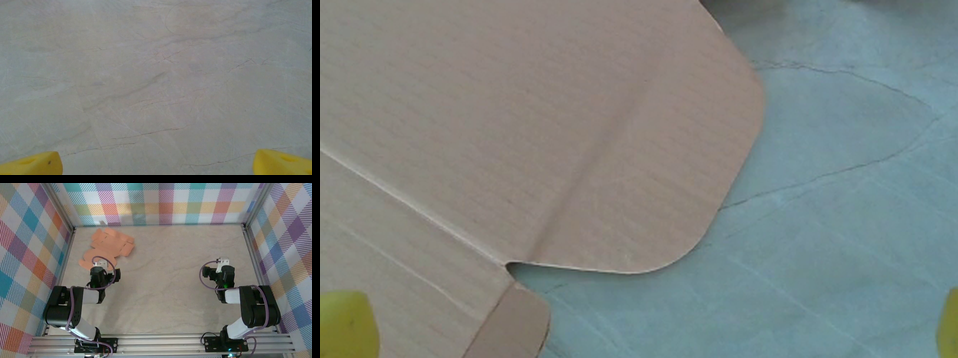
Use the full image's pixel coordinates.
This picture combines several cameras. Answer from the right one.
<question>Am I, at my fingertips, closer than 200 millimeters to the paper box located at [487, 91]? Yes or no?</question>
<answer>yes</answer>
